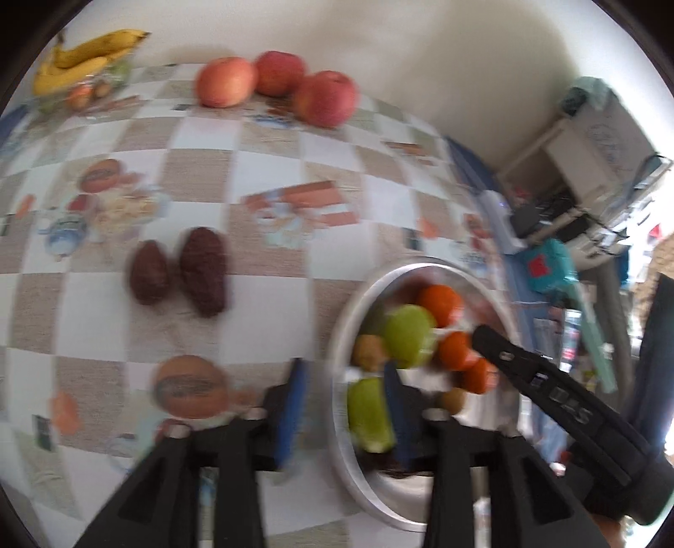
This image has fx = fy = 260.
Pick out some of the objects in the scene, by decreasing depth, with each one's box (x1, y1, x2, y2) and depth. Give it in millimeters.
1. teal box: [520, 239, 578, 294], 337 mm
2. red apple: [292, 71, 359, 128], 227 mm
3. orange fruit: [417, 285, 464, 328], 204 mm
4. orange fruit: [462, 358, 499, 394], 202 mm
5. orange fruit: [438, 331, 479, 371], 199 mm
6. small brown fruit: [439, 388, 467, 415], 187 mm
7. green fruit: [384, 304, 436, 368], 175 mm
8. small brown fruit: [353, 335, 389, 373], 170 mm
9. round metal tray: [326, 257, 521, 531], 144 mm
10. green fruit: [347, 377, 395, 454], 141 mm
11. small brown fruit: [179, 227, 226, 317], 134 mm
12. small brown fruit: [129, 240, 171, 305], 118 mm

